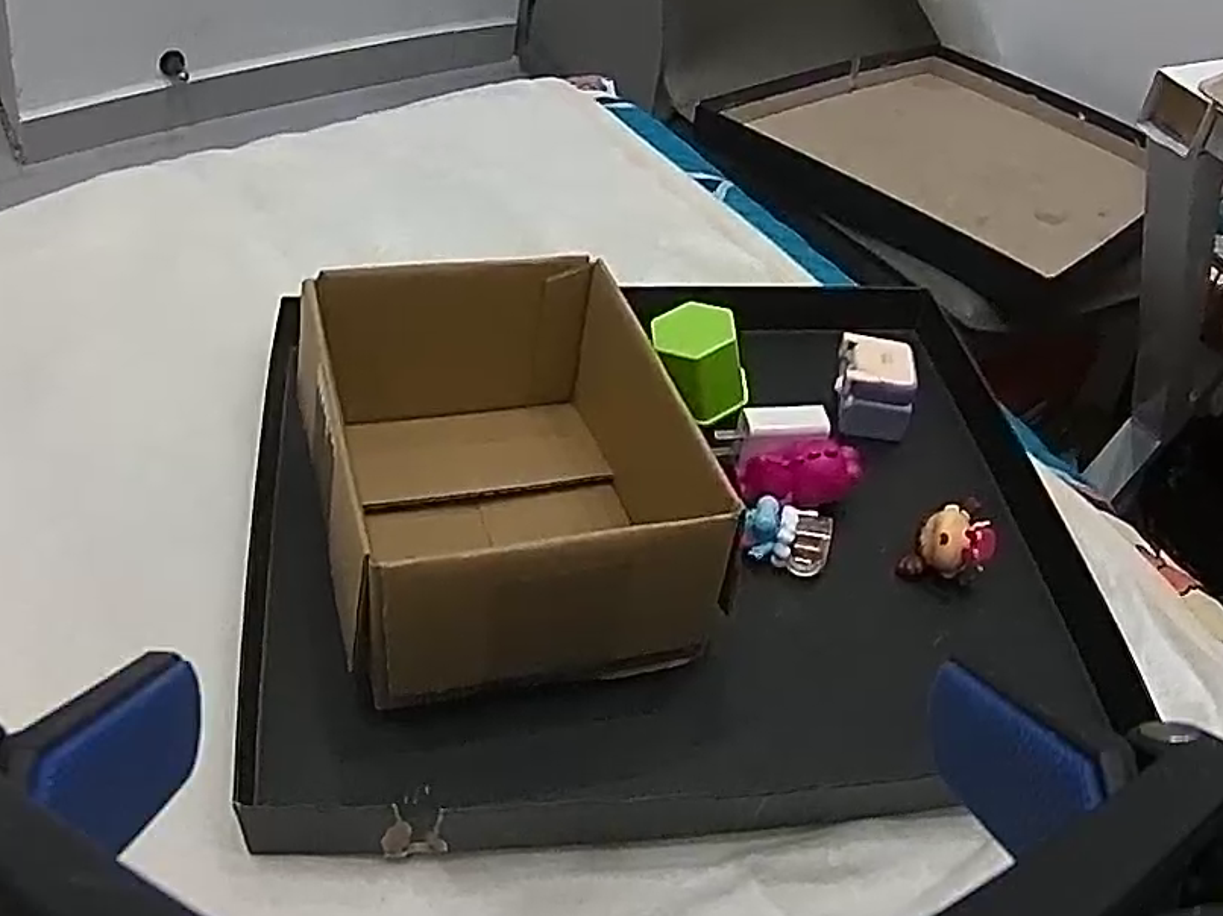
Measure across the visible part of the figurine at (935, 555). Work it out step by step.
Physical size ≈ 5.0 cm
Edges: (906, 577), (986, 519)
Size in the image = √((986 − 906)² + (577 − 519)²) = 99 px
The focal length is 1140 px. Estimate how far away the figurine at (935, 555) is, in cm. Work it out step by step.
Distance from the camera = focal length × physical size ÷ size in the image = 1140 × 5.0 ÷ 99 = 57.6 cm
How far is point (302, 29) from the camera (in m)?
1.757
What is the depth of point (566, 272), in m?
0.568
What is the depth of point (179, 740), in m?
0.122
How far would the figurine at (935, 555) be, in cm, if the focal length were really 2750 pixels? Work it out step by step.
Distance from the camera = focal length × physical size ÷ size in the image = 2750 × 5.0 ÷ 99 = 138.9 cm
